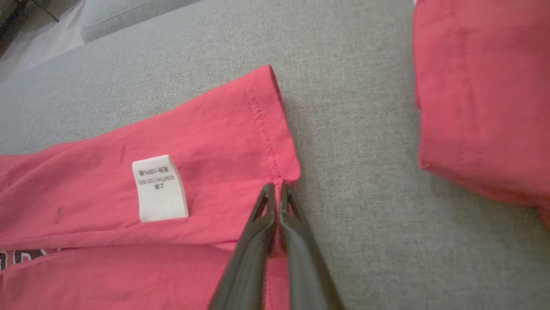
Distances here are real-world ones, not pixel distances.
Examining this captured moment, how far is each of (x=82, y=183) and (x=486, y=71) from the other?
0.22 meters

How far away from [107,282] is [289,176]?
0.12 metres

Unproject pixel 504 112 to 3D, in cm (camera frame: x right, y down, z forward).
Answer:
(7.9, -2.1, 6.9)

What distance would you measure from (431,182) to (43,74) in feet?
1.58

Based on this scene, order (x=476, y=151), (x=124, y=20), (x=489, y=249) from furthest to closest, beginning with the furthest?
(x=124, y=20) → (x=489, y=249) → (x=476, y=151)

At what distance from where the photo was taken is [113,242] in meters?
0.12

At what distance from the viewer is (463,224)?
0.10m

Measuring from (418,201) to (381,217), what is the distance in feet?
0.07

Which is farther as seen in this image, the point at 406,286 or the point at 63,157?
the point at 63,157

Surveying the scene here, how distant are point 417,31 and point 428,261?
0.11m

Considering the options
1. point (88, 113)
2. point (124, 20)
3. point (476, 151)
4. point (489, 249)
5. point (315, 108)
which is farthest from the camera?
point (124, 20)

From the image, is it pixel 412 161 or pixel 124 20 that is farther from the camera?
pixel 124 20

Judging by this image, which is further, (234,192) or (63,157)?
(63,157)

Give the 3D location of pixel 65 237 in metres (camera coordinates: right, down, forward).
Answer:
(-0.131, 0.041, 0.127)

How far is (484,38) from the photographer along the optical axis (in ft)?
0.25

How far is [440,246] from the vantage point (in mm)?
98

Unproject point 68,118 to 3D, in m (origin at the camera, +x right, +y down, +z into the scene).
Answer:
(-0.211, -0.054, 0.208)

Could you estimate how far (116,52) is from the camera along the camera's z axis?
240mm

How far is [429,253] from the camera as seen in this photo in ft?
0.32

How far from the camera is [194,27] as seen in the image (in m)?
0.22

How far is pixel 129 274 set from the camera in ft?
0.40

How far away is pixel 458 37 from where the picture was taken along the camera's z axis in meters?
0.08

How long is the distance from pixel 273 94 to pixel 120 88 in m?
0.18
